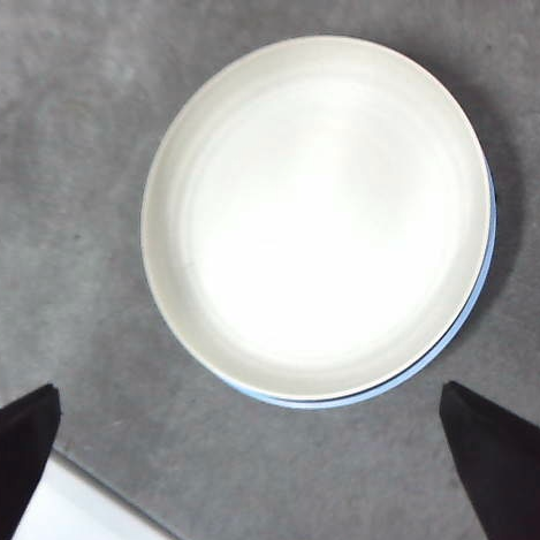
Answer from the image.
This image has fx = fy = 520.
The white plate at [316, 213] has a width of 20.5 centimetres.
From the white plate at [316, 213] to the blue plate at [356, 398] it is 11.4 centimetres.
